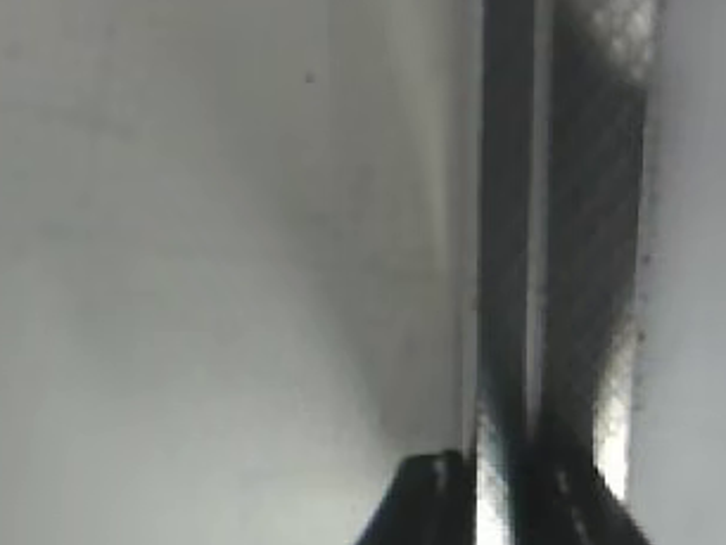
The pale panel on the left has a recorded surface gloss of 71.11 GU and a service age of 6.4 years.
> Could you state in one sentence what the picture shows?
The picture shows a blurry close-up view of a pale, smooth surface beside dark vertical bands, with dark shapes that are probably gripper parts at the bottom edge.
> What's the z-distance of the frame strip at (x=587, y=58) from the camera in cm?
10.7 cm.
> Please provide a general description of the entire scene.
The photo is a blurry close-up of a smooth, pale grey surface on the left, with dark vertical bands separated by a thin lighter strip toward the right. A paler area lies along the right edge, and bright reflections appear on and beside the dark bands. Dark shapes, probably parts of the gripper, project into view at the bottom.
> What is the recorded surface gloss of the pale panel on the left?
The recorded surface gloss of the pale panel is 71.11 GU.
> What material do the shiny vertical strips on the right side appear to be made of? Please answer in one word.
Metal
